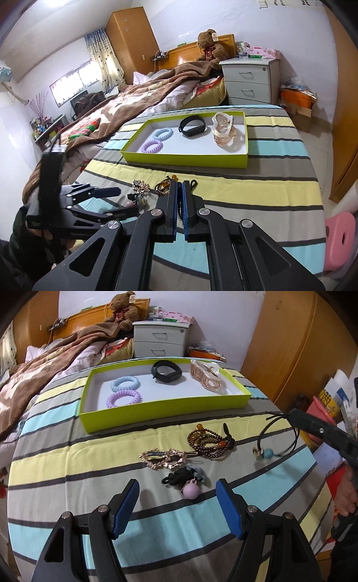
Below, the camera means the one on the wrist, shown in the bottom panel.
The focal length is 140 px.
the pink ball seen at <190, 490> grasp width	1.7 cm
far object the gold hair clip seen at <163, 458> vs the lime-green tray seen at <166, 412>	the lime-green tray
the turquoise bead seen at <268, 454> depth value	13.9 cm
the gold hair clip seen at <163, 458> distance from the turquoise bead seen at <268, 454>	12.5 cm
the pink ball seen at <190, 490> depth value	11.8 cm
